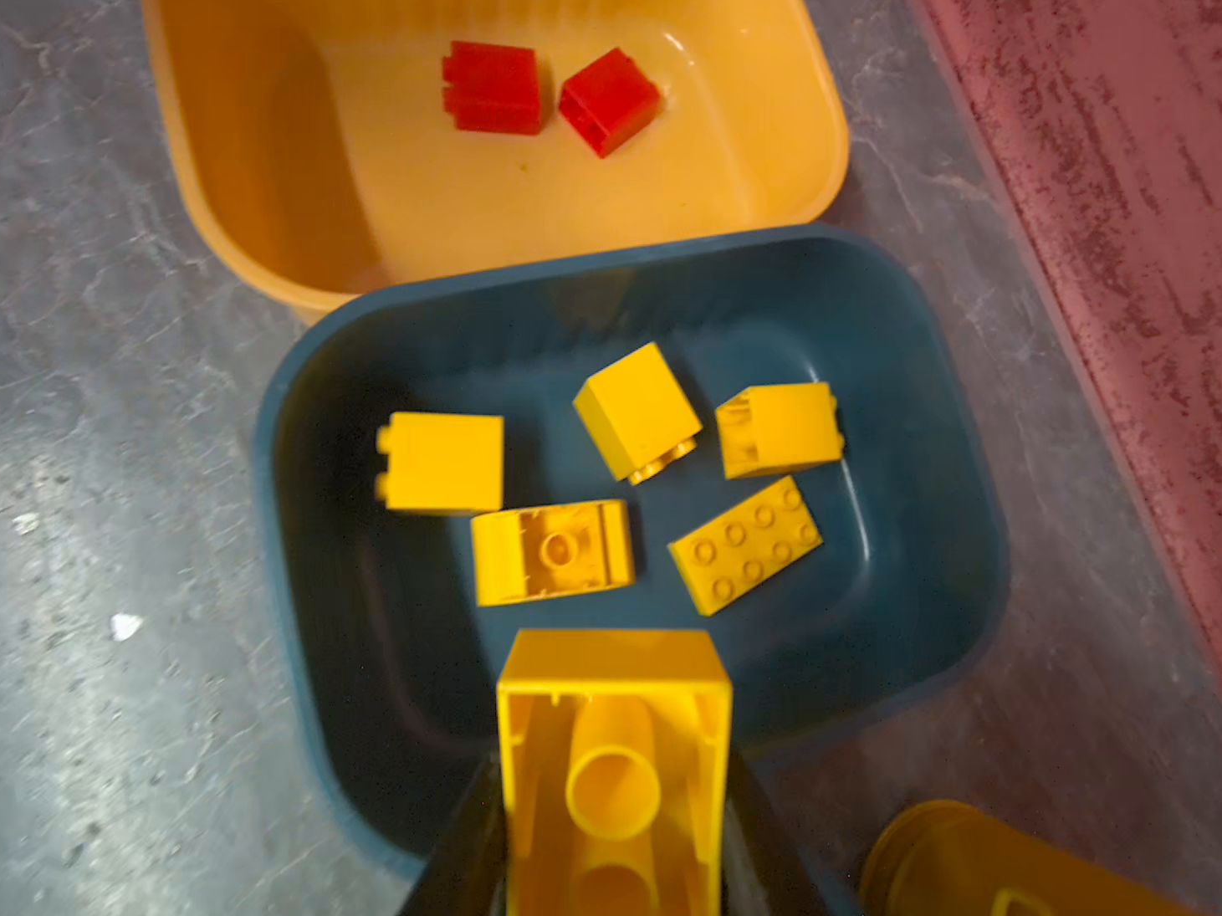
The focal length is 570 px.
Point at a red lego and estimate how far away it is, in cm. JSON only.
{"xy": [489, 95], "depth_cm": 25.5}
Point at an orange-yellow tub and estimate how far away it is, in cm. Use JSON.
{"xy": [339, 193], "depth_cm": 24.4}
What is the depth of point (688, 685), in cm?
7.4
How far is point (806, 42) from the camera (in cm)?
24.0
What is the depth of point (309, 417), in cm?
17.5
